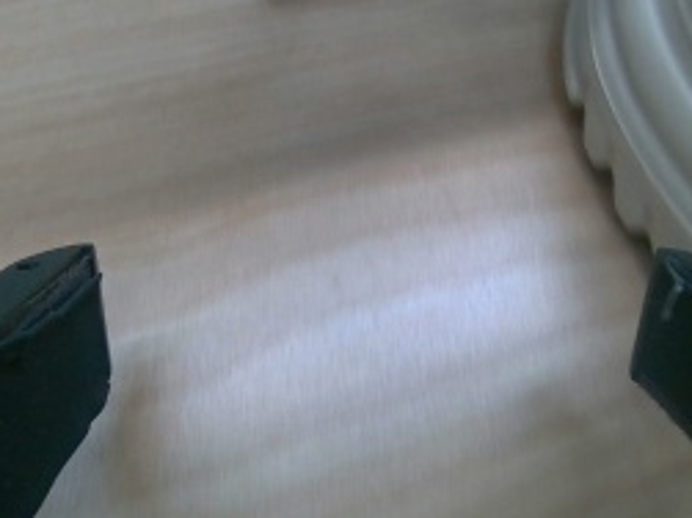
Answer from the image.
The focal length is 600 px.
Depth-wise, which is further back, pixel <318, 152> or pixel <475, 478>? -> pixel <318, 152>
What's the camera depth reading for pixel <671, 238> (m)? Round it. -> 0.12 meters
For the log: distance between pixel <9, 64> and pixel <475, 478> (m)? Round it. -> 0.13 meters
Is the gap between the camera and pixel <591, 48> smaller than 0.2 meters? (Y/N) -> Y
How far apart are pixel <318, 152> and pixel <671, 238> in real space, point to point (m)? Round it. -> 0.07 meters
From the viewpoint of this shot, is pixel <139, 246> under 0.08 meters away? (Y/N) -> N
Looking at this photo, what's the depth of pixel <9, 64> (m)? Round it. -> 0.14 meters
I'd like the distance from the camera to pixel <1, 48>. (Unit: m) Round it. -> 0.14 meters
